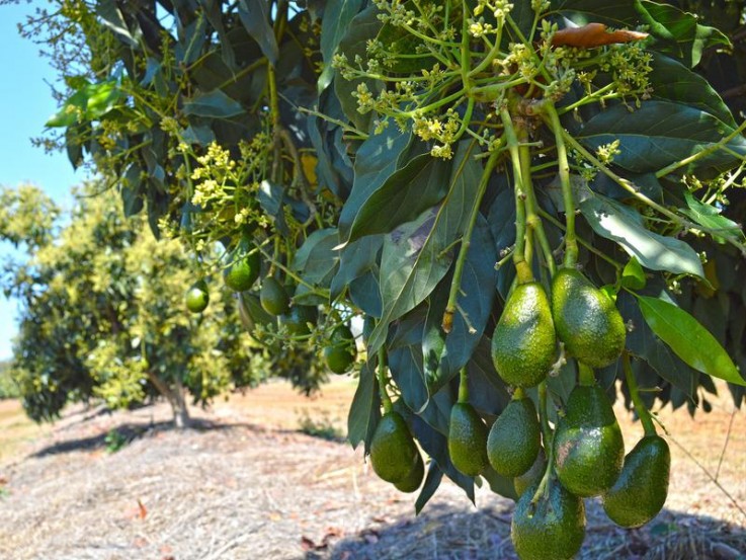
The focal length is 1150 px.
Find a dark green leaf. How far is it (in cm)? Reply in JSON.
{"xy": [425, 247], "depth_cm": 118.0}
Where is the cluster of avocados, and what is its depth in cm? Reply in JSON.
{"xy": [275, 304], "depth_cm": 153.8}
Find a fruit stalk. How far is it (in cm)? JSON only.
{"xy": [467, 243], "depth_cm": 111.6}
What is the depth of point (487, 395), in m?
1.336
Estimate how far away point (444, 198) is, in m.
1.195
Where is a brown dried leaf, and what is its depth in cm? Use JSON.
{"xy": [593, 36], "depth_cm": 111.6}
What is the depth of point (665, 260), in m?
1.043
